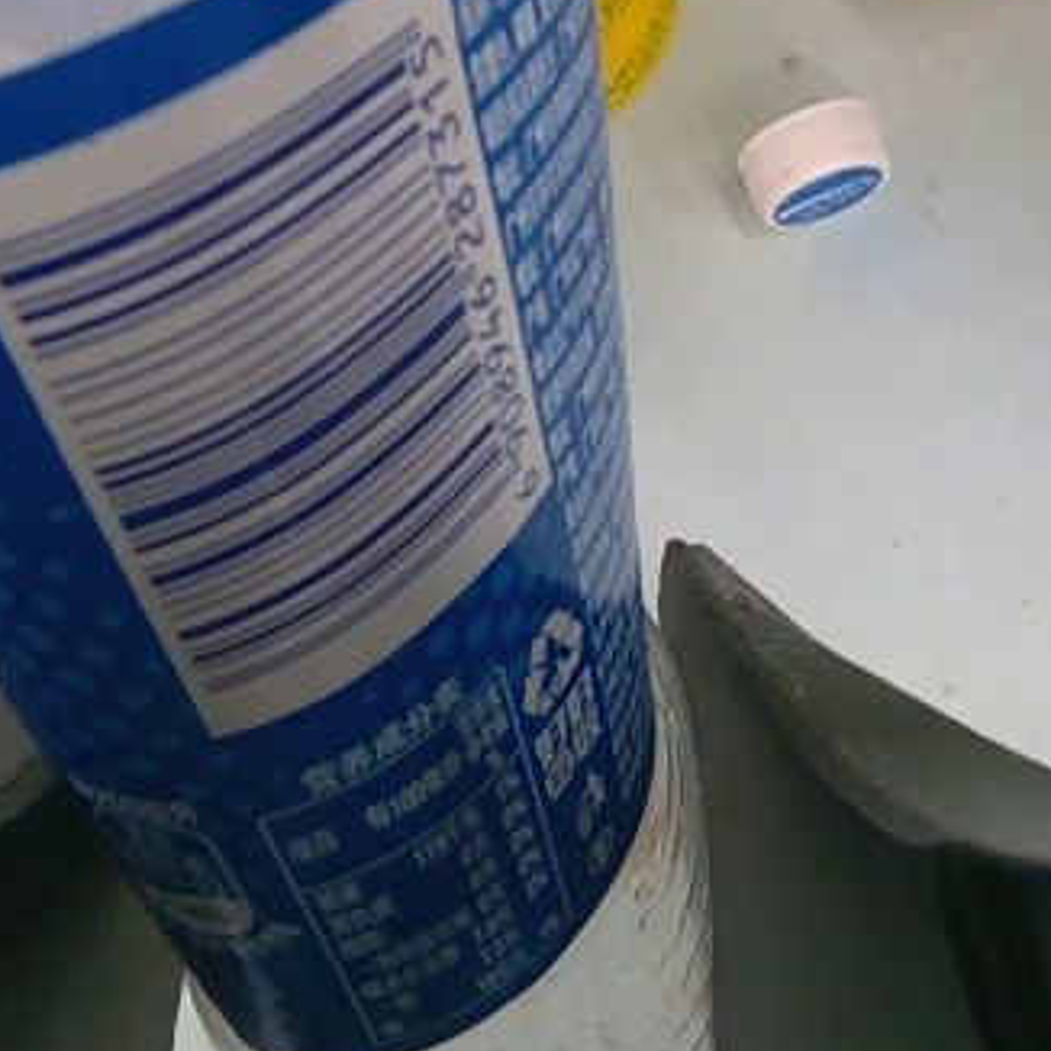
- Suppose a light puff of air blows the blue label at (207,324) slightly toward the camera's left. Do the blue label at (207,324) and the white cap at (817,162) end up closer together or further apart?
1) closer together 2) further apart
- 2
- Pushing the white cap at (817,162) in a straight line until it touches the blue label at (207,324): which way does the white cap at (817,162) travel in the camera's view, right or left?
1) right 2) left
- 2
